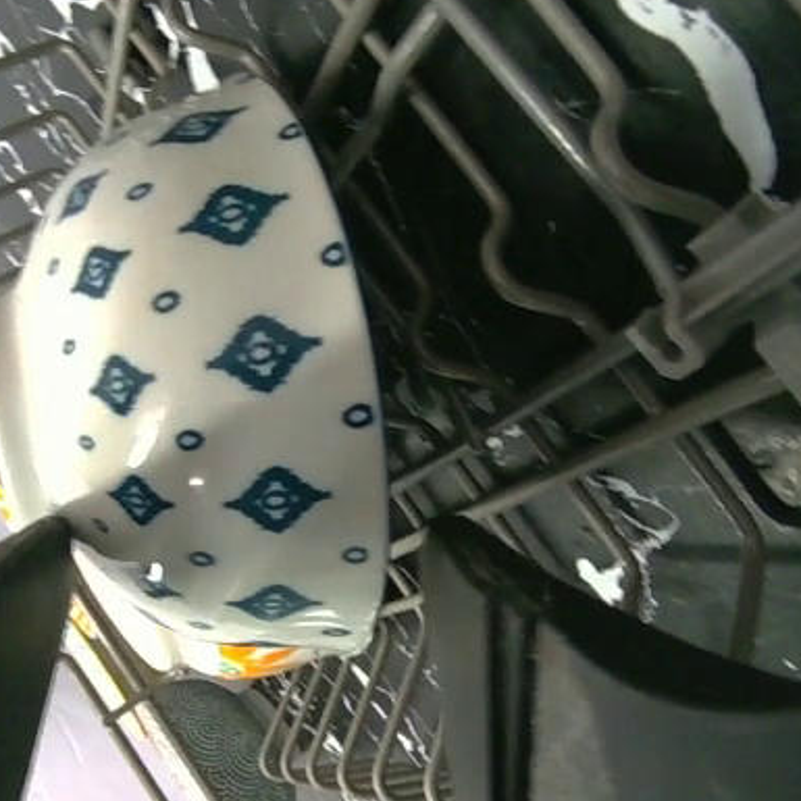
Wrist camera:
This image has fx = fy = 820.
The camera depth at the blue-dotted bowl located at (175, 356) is 11.5 cm.
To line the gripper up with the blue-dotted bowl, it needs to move 0.8 cm left.
